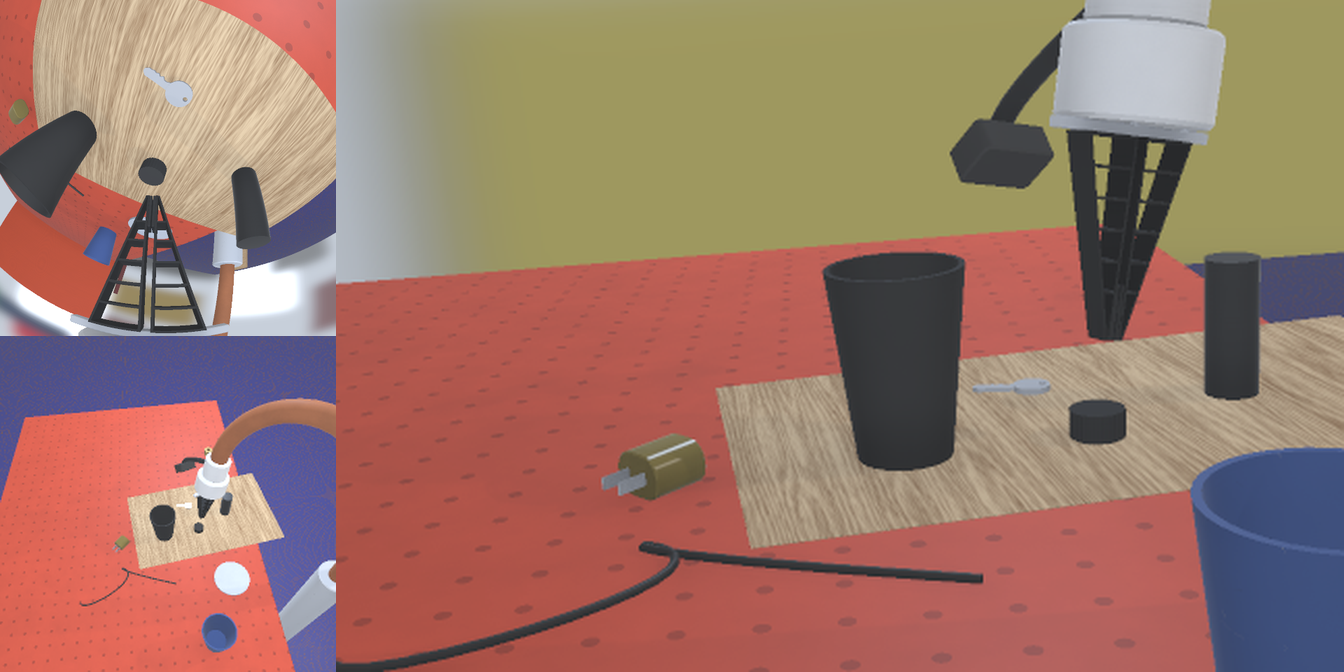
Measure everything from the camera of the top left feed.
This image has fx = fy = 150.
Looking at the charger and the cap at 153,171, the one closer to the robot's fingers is the cap.
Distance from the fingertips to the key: 9.6 centimeters.
